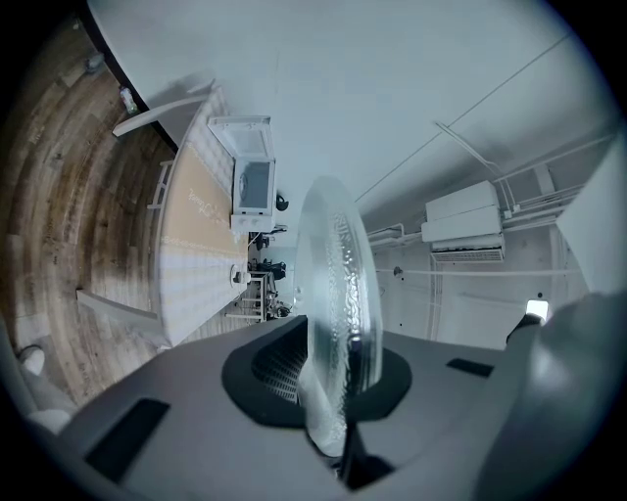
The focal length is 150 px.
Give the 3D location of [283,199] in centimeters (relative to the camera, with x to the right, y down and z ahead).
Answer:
(-41.1, -68.7, 199.1)

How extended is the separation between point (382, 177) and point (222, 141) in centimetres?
152.0

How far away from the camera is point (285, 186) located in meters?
1.713

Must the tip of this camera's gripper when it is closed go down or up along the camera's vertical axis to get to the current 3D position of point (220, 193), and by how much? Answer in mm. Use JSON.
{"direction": "up", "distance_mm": 322}

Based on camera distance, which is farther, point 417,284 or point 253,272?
point 253,272

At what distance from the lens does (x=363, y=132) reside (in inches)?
33.90

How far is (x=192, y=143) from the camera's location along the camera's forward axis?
335 millimetres

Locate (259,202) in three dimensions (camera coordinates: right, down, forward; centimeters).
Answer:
(-31.2, -26.6, 80.7)

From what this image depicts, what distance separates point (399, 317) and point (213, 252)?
355.9 cm

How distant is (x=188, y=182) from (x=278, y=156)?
0.984 meters

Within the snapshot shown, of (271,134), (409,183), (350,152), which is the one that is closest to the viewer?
(271,134)

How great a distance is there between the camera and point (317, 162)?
125.6 cm

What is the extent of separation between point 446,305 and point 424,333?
65.3 centimetres

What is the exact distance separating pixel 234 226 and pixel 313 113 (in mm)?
852

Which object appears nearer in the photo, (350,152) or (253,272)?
(350,152)

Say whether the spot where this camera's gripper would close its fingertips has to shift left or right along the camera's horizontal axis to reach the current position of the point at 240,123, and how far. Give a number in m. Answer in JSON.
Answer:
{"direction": "left", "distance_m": 0.264}

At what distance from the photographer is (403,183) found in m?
1.517

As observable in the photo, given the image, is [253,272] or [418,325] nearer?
[418,325]

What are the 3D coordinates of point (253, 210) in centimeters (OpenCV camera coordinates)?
(-34.8, -21.6, 81.2)

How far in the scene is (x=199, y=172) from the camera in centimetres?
42.0

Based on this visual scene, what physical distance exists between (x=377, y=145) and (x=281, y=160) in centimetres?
83.4

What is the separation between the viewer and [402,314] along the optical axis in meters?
2.740

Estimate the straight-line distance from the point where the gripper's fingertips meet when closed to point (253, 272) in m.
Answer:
3.754

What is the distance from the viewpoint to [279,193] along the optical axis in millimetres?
1901

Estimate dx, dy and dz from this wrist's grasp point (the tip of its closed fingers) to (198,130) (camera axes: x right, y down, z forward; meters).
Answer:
(-0.395, -0.451, 0.232)

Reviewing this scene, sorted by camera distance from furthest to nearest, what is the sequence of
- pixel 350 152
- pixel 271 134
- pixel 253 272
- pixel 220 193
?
pixel 253 272 > pixel 350 152 > pixel 220 193 > pixel 271 134

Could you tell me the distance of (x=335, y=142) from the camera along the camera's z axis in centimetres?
98.6
